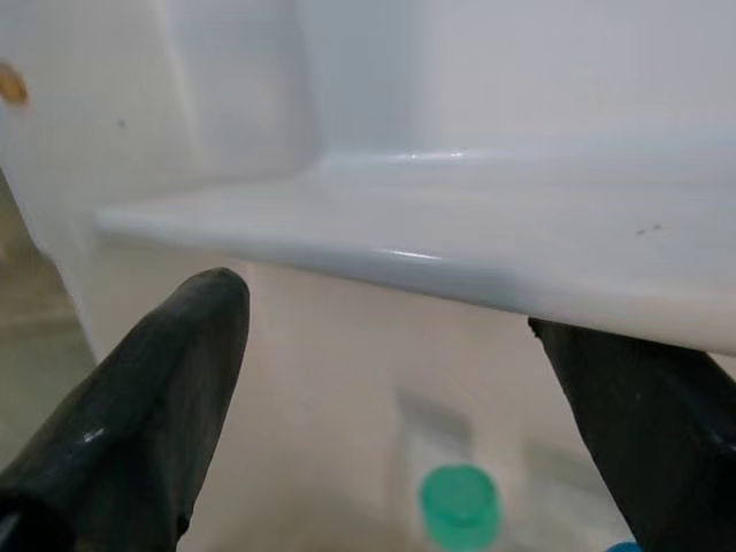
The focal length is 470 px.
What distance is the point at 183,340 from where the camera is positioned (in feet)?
0.222

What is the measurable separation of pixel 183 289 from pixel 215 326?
0.54 inches

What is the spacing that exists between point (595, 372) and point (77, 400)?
0.077 metres

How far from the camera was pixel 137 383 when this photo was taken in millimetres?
61

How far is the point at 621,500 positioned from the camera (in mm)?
75

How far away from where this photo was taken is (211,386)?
76 mm

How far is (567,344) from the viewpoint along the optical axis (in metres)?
0.082

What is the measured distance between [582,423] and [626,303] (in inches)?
1.07

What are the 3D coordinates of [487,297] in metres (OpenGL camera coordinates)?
(0.020, -0.004, -0.079)

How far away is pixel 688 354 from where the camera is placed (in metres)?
0.067

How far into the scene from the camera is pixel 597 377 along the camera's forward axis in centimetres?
7.6

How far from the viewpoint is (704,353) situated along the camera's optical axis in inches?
2.63

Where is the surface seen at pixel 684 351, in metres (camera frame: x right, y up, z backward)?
(0.046, -0.012, -0.067)

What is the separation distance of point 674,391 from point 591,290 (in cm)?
1.7

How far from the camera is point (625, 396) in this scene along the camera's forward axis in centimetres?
7.0

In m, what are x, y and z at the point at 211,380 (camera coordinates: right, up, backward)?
(-0.026, -0.018, -0.076)

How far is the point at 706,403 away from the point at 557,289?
24 mm
